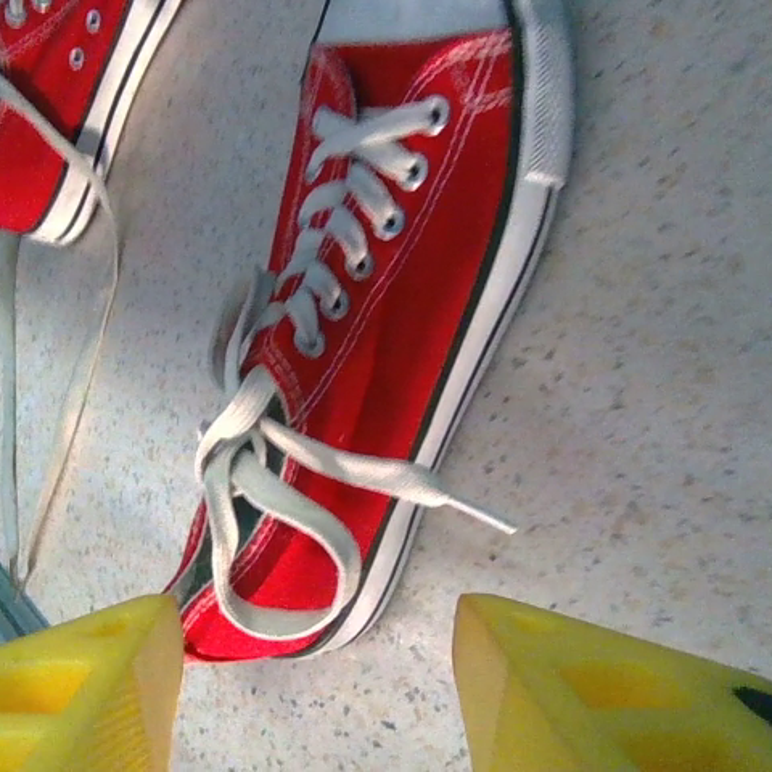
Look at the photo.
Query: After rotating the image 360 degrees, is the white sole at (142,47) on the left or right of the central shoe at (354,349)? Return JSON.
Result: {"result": "left"}
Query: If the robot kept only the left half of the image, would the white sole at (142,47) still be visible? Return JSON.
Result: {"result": "yes"}
